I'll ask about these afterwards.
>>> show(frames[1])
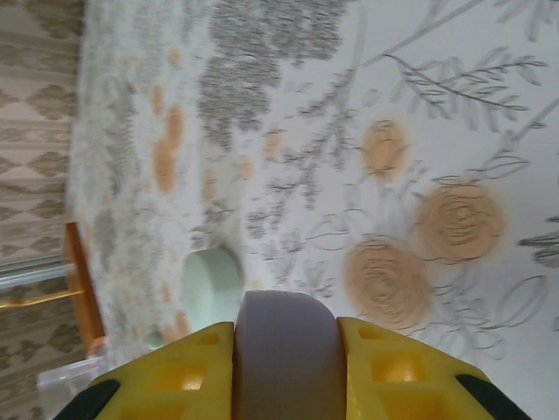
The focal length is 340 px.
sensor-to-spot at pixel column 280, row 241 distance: 18.8cm.
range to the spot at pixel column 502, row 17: 9.9cm.
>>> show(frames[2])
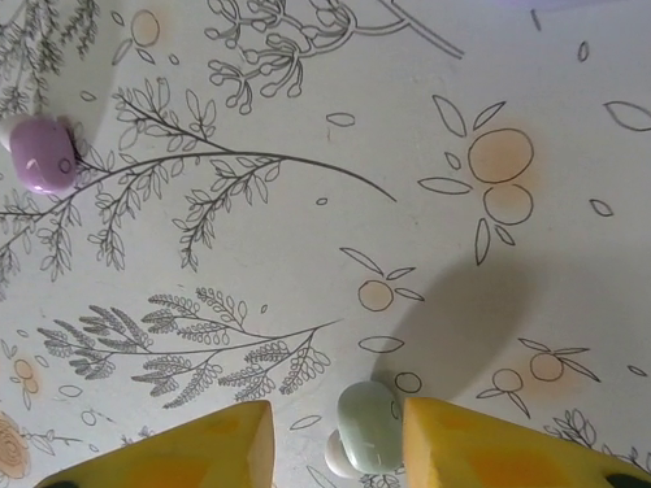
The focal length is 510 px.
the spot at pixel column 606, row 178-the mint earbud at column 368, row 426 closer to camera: The spot at pixel column 606, row 178.
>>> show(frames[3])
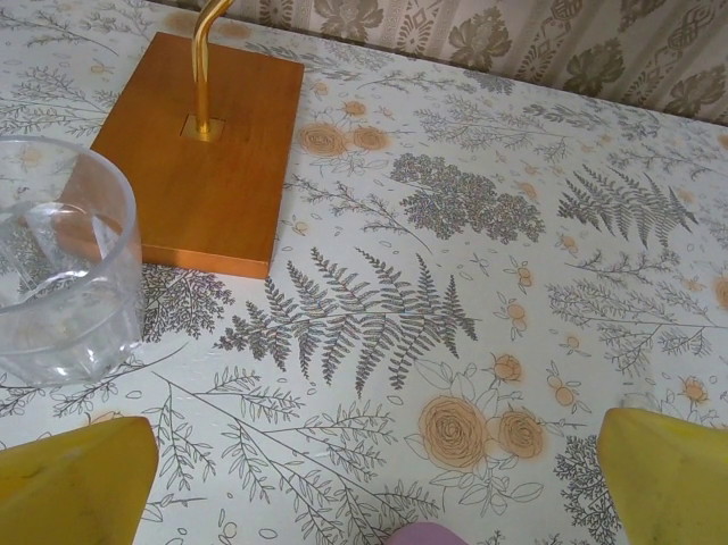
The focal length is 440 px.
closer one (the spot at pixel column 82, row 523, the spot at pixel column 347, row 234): The spot at pixel column 82, row 523.
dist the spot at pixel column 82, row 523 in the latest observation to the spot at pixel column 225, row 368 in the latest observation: 16.5cm.
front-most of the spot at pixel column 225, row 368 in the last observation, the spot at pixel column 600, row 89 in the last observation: The spot at pixel column 225, row 368 in the last observation.
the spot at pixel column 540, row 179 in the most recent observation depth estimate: 39.4cm.
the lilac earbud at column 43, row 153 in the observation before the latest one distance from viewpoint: 13.9cm.
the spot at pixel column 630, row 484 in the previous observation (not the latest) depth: 6.1cm.
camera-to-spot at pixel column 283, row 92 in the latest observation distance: 35.0cm.
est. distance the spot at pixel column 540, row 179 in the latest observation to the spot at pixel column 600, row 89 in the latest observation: 21.6cm.
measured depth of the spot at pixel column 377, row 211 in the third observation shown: 32.5cm.
